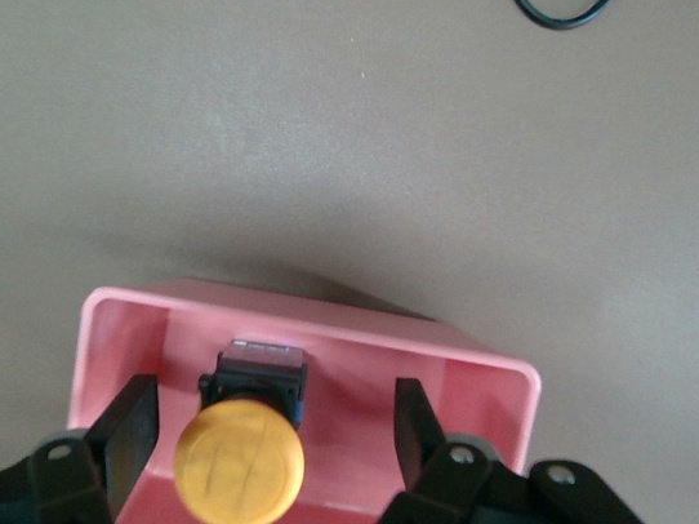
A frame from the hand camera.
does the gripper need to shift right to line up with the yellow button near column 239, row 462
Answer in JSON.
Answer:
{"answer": false}
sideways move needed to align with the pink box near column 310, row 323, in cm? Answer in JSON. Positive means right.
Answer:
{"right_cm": 1.0}
